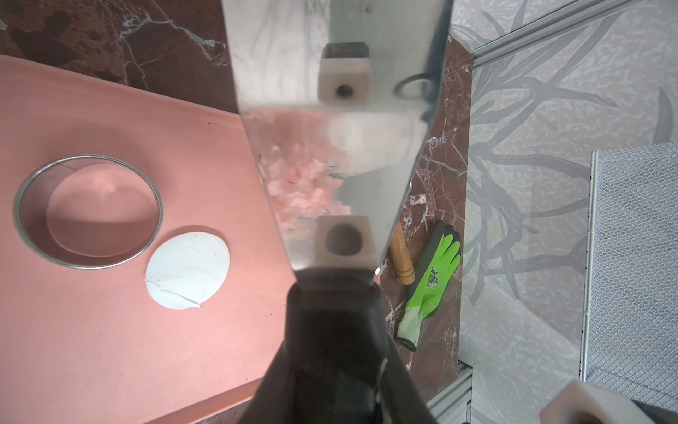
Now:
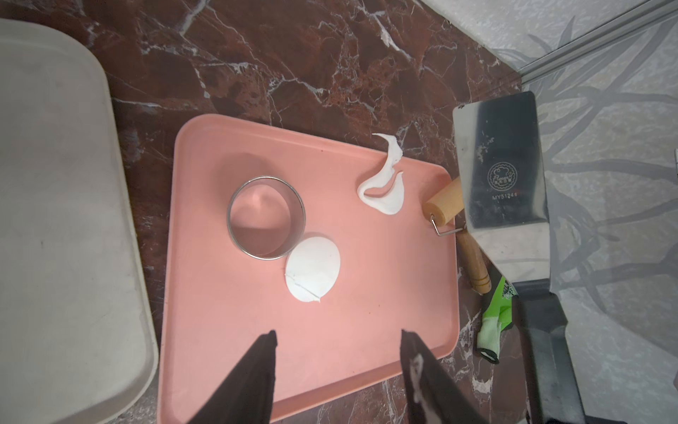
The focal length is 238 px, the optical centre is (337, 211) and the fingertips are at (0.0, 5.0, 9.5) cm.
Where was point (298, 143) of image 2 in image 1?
[170, 111]
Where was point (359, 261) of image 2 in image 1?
[259, 258]
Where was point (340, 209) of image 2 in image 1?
[234, 197]
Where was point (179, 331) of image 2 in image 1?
out of view
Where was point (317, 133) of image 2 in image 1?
[203, 99]
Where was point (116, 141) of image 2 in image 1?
out of view
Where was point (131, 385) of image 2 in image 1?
out of view
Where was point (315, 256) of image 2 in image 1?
[192, 256]
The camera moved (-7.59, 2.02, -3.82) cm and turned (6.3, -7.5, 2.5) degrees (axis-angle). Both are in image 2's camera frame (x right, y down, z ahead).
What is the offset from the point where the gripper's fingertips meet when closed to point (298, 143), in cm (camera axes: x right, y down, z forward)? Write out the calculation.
Match in image 1: (170, 111)
Lens distortion: small
Corrected for the turn = (170, 111) rotated by (-6.3, 7.5, -2.5) degrees = (215, 153)
Parallax in x = 215 − 298 = -83 px
Pixels from centre = 215 − 337 = -122 px
Depth = (focal length × move right − pixels from centre × move ahead) / parallax = (238 × (-7.59) − (-122) × (-3.82)) / (-83) = (-1806.42 − 466.04) / (-83) = -2272.46 / (-83) = 27.4 cm
Right of the camera ≈ -4.4 cm
Down from the camera ≈ -7.3 cm
From the fingertips = (right, down, depth) − fingertips = (-4.4, -7.3, 27.4) − (0.0, 5.0, 9.5) = (-4.4, -12.3, 17.9) cm
Would closing now pinch that exact spot? no
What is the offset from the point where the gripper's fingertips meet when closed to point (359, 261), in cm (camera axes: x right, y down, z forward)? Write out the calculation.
Match in image 1: (259, 258)
Lens distortion: small
Corrected for the turn = (259, 258) rotated by (-6.3, 7.5, -2.5) degrees = (293, 287)
Parallax in x = 293 − 359 = -66 px
Pixels from centre = 293 − 337 = -44 px
Depth = (focal length × move right − pixels from centre × move ahead) / parallax = (238 × (-7.59) − (-44) × (-3.82)) / (-66) = (-1806.42 − 168.08) / (-66) = -1974.5 / (-66) = 29.9 cm
Right of the camera ≈ 2.9 cm
Down from the camera ≈ 5.9 cm
From the fingertips = (right, down, depth) − fingertips = (2.9, 5.9, 29.9) − (0.0, 5.0, 9.5) = (2.9, 0.9, 20.4) cm
Would closing now pinch that exact spot? no
